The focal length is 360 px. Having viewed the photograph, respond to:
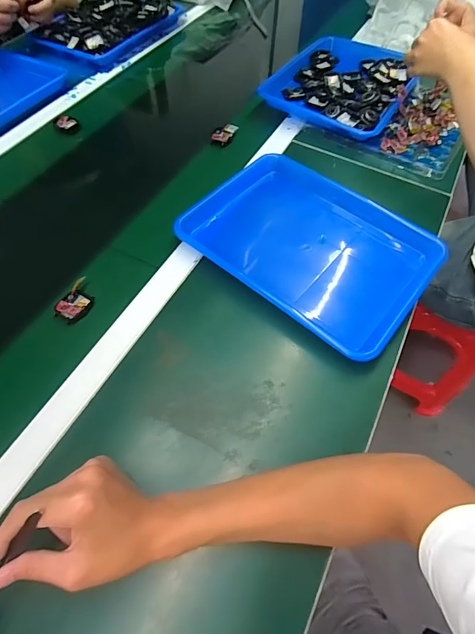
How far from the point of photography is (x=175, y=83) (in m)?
2.002

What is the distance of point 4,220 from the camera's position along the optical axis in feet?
2.176

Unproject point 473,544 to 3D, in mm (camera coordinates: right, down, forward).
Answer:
(153, 148, 237)

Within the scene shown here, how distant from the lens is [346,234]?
21.70 inches

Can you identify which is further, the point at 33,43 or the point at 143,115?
the point at 143,115

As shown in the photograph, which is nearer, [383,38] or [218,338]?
[218,338]

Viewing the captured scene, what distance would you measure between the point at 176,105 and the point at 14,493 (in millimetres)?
2214

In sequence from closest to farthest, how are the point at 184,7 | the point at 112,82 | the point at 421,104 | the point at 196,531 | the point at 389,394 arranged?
the point at 196,531, the point at 421,104, the point at 112,82, the point at 184,7, the point at 389,394

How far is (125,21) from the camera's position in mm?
811

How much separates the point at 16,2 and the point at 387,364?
0.981 m

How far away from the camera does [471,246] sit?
0.731 metres

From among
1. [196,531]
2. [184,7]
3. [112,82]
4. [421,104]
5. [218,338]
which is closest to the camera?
[196,531]

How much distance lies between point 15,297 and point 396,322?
0.719 m

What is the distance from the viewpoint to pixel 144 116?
2131 mm

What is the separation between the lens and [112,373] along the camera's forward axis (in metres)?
0.432

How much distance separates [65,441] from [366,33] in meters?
1.031

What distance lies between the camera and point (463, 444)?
1.067 metres

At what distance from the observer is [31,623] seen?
32.2 centimetres

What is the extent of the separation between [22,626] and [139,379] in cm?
23.4

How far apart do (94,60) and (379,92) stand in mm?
609

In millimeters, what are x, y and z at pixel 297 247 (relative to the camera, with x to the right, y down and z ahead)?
(88, -102, 530)

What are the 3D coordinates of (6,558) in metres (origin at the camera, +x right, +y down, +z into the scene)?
(-0.182, 0.190, 0.289)

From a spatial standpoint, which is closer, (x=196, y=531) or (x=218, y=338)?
(x=196, y=531)
